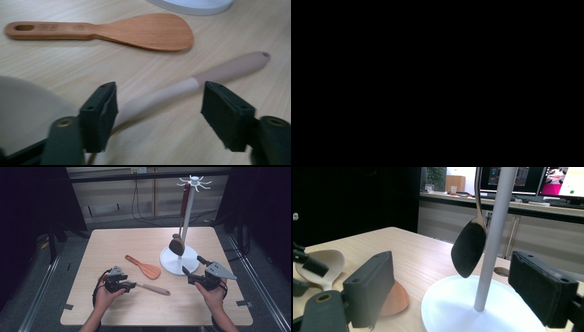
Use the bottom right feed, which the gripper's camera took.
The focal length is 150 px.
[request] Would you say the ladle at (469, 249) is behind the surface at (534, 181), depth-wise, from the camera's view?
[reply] nope
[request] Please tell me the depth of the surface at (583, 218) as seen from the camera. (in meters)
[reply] 0.796 m
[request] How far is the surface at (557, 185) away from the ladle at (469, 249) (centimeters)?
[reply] 159.2 cm
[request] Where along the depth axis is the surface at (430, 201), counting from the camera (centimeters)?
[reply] 124.4 cm
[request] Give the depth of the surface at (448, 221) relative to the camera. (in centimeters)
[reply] 161.0 cm
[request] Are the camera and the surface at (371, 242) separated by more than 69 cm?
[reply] nope
